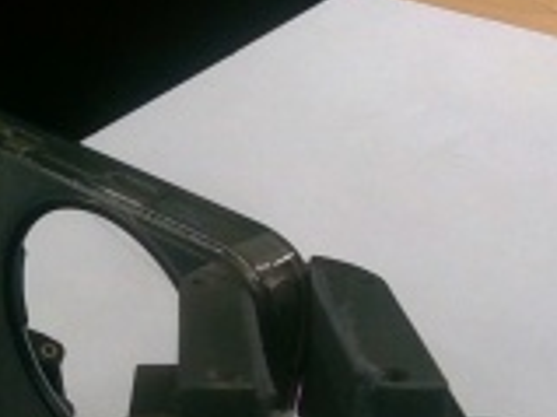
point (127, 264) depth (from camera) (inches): 16.5
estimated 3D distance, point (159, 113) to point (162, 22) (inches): 25.6
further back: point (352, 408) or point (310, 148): point (310, 148)
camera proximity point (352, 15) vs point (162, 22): point (352, 15)
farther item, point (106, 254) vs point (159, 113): point (159, 113)
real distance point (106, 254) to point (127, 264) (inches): 0.7
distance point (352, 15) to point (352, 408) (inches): 21.6
